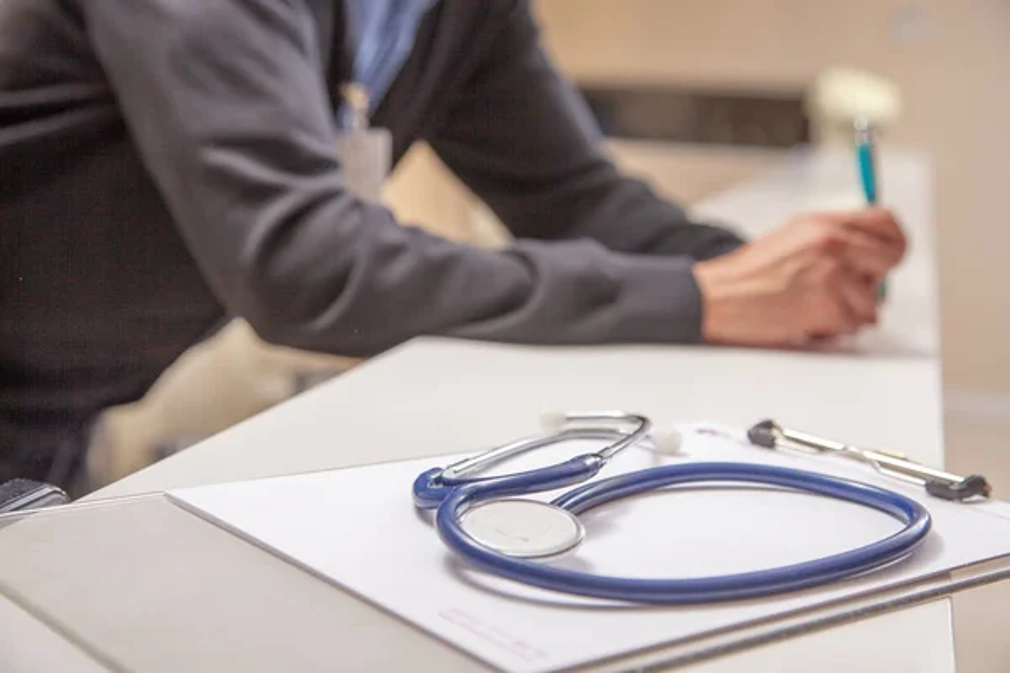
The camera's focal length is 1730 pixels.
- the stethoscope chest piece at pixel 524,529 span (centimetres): 4.7
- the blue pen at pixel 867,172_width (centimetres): 1.1
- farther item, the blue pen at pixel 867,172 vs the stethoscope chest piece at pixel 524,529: blue pen
